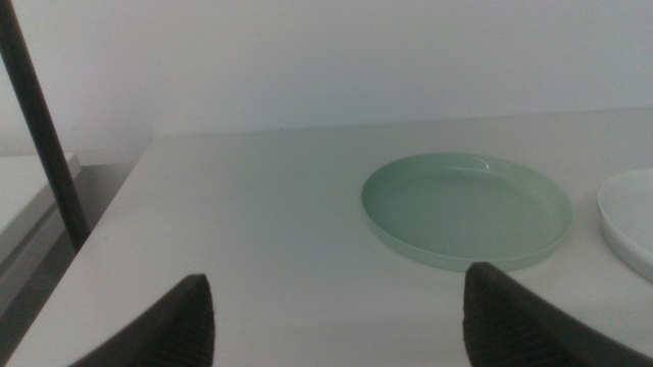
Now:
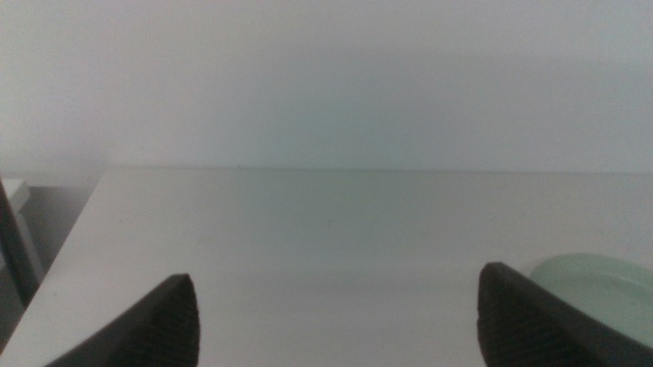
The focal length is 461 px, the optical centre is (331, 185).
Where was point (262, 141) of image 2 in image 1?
[303, 97]
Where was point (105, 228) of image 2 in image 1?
[153, 185]
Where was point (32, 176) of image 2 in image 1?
[82, 153]
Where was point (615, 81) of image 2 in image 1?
out of view
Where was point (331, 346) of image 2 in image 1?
[390, 266]
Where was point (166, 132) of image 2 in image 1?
[207, 95]
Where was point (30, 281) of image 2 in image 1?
[80, 227]
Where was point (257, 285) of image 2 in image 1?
[307, 221]
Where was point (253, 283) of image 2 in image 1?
[303, 219]
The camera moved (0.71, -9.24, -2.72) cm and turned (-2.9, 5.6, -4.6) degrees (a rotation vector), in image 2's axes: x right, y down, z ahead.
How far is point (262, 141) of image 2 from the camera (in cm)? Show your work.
Match in image 1: (303, 97)
Lens distortion: small
Corrected for the turn = (303, 97) rotated by (2.9, -5.6, 4.6) degrees = (265, 68)
Shift in y = 68 - 141 = -73 px
Pixels from centre = 68 - 185 = -117 px
Depth = (focal length * move down - pixels from centre * move ahead) / shift = (461 * (-9.24) - (-117) * (-2.72)) / (-73) = (-4259.64 - 318.24) / (-73) = -4577.88 / (-73) = 62.7 cm
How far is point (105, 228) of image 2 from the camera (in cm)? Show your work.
Match in image 1: (153, 185)
Lens distortion: small
Corrected for the turn = (153, 185) rotated by (2.9, -5.6, 4.6) degrees = (100, 144)
Shift in y = 144 - 228 = -84 px
Pixels from centre = 144 - 185 = -41 px
Depth = (focal length * move down - pixels from centre * move ahead) / shift = (461 * (-9.24) - (-41) * (-2.72)) / (-84) = (-4259.64 - 111.52) / (-84) = -4371.16 / (-84) = 52.0 cm
